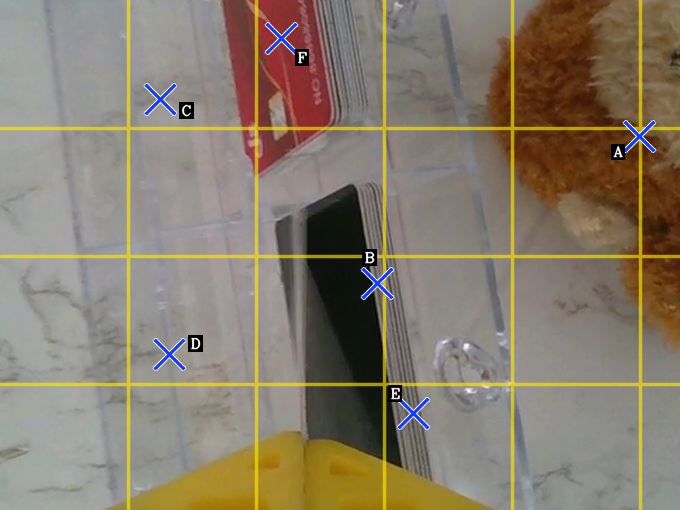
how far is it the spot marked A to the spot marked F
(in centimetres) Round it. 11 centimetres
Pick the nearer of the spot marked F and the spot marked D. the spot marked F
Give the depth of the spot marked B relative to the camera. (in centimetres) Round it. 12 centimetres
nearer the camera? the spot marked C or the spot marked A the spot marked A
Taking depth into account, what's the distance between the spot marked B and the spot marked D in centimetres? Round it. 11 centimetres
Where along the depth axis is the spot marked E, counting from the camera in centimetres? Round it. 11 centimetres
